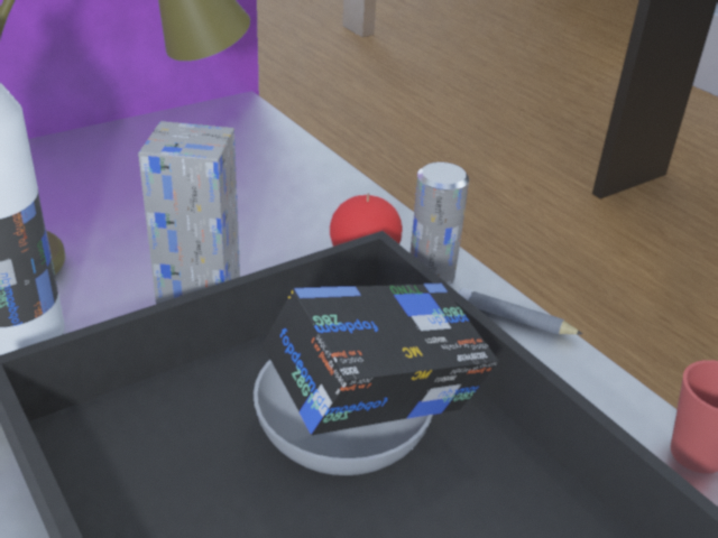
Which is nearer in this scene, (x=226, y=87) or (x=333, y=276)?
(x=333, y=276)

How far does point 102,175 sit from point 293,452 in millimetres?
581

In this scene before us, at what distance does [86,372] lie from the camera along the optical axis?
2.409ft

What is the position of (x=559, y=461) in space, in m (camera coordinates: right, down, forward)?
(0.172, 0.165, 0.717)

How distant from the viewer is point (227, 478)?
0.687m

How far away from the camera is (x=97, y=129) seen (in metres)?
1.192

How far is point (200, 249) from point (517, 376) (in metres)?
0.316

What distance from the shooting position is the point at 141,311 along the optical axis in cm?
74.4

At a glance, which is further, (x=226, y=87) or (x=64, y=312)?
(x=226, y=87)

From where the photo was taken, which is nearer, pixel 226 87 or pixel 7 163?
pixel 7 163

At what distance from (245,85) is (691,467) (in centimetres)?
88.5

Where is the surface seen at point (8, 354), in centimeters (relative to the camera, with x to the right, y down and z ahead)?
(-28.9, 7.1, 68.9)

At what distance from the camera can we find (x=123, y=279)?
0.905 metres

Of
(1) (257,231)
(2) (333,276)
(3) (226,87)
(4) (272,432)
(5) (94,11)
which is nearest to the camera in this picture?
(4) (272,432)

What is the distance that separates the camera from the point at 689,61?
2.555 m

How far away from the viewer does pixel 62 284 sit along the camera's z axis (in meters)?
0.893

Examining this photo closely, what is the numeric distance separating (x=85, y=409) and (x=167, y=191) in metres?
0.208

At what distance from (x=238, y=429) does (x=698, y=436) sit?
0.390 m

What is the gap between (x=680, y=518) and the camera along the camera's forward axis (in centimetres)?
61.5

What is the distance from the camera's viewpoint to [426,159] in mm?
2834

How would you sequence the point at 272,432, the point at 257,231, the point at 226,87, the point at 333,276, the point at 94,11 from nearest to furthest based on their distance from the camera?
the point at 272,432 < the point at 333,276 < the point at 257,231 < the point at 94,11 < the point at 226,87

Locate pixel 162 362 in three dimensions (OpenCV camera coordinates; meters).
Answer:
(-0.183, 0.087, 0.778)

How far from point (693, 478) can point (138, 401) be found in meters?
0.491
